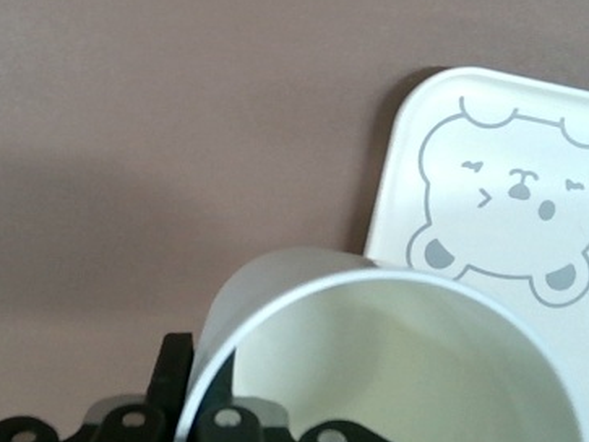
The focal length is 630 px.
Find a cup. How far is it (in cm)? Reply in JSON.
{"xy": [409, 355], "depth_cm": 18.1}
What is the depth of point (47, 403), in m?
0.302
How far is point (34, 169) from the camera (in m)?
0.288
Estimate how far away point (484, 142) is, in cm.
29.2
